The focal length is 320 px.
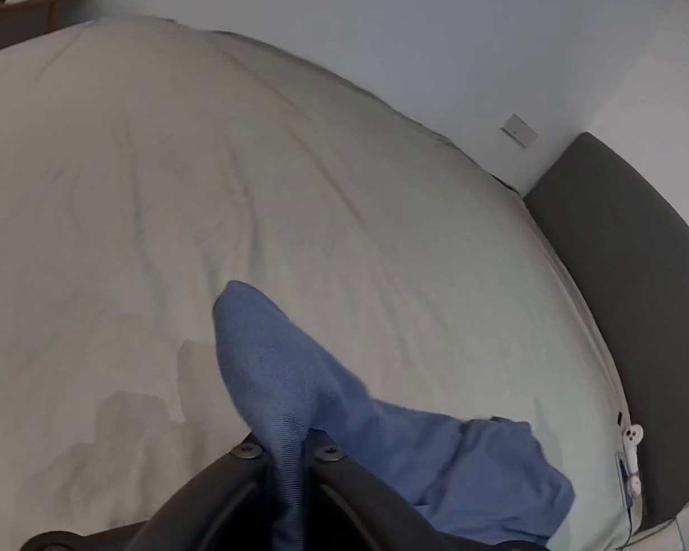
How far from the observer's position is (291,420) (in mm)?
100

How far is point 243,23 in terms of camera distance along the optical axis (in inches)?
37.96

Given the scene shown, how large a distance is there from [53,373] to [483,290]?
0.628 meters

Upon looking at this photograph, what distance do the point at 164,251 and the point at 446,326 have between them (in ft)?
1.204

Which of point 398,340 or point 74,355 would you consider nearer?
point 74,355

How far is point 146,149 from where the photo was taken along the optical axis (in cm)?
35.4

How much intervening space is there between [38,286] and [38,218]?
88mm

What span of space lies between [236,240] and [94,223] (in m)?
0.156

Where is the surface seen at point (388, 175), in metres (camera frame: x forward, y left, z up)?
(0.665, -0.097, 0.213)

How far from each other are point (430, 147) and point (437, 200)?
44.3cm

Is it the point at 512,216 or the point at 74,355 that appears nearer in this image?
the point at 74,355

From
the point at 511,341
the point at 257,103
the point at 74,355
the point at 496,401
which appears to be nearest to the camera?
the point at 74,355

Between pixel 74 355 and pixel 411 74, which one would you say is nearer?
pixel 74 355

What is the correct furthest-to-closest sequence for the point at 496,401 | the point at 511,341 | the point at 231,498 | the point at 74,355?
the point at 511,341 > the point at 496,401 > the point at 74,355 > the point at 231,498

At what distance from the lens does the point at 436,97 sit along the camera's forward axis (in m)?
1.194

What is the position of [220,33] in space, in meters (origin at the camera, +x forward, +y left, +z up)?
(0.965, 0.445, 0.968)

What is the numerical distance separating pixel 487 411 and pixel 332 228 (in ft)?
1.063

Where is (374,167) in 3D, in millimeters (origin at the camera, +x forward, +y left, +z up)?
(654, -67, 227)

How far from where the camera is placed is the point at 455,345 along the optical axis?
421 mm

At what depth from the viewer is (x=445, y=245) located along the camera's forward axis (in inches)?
23.25

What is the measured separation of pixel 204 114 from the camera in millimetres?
479

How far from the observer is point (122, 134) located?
0.350 metres

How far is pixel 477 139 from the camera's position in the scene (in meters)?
1.313
